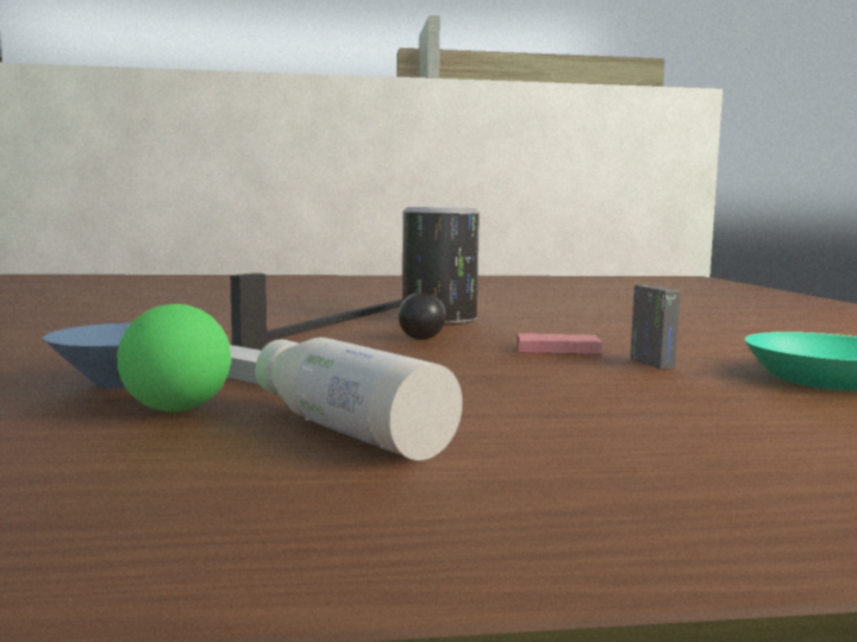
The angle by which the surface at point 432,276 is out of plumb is 0 deg.
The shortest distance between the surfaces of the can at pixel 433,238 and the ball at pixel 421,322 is 5.4 cm.
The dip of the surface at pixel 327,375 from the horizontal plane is 60 deg.
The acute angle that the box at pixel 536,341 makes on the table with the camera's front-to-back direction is 87 deg.
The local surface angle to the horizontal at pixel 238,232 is 90 deg.
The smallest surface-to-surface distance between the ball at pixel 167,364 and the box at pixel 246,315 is 9.3 cm.
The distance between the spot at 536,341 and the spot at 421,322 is 9.4 cm.
